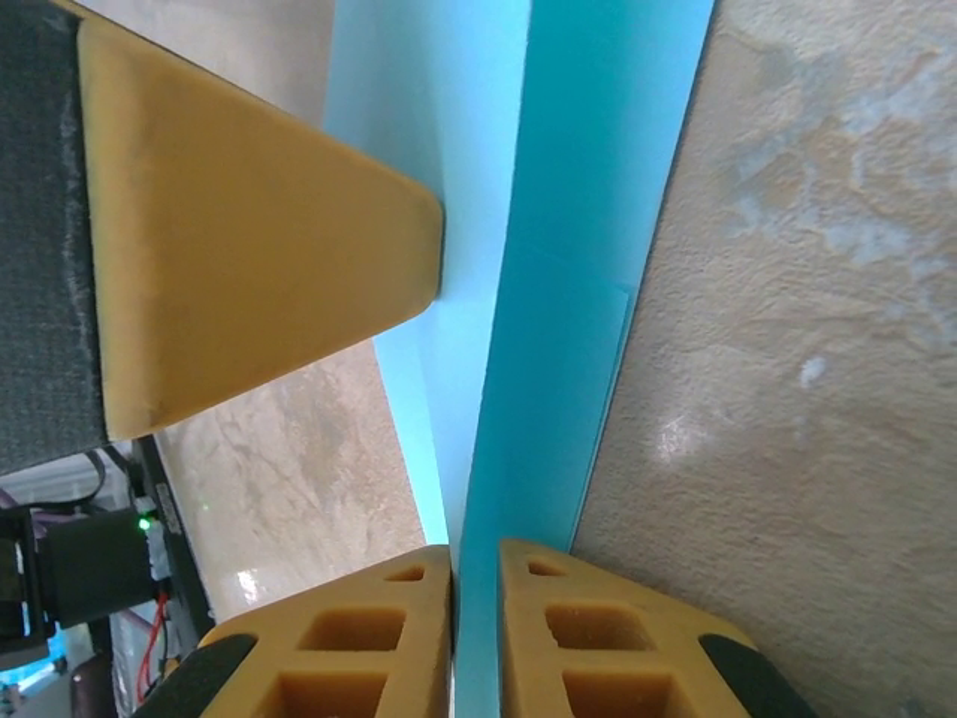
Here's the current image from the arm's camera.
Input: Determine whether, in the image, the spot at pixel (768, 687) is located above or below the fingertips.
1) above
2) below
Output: 2
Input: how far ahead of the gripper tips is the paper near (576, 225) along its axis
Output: 6 millimetres
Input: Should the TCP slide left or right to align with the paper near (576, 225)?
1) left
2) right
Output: 2
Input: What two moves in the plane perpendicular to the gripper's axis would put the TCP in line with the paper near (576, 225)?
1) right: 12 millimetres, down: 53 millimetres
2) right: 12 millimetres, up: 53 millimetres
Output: 2
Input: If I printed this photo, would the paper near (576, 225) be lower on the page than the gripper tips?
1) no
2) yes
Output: 1
